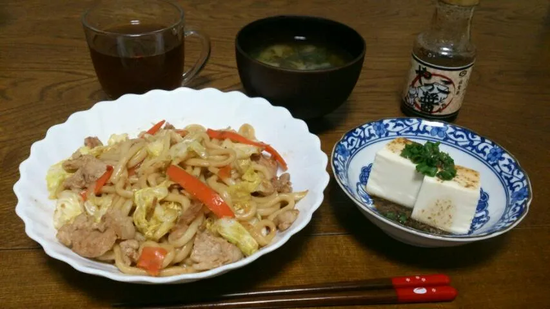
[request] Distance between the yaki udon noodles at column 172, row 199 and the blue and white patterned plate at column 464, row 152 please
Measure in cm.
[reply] 24.5
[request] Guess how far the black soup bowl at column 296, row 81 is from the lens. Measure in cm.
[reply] 53.5
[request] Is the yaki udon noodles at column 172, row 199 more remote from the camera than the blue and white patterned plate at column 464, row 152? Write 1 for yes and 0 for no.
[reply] 0
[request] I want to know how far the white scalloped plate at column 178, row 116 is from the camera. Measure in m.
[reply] 0.559
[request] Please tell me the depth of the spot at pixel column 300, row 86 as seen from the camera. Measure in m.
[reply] 0.538
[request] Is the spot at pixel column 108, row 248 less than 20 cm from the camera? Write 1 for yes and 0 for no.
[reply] 0
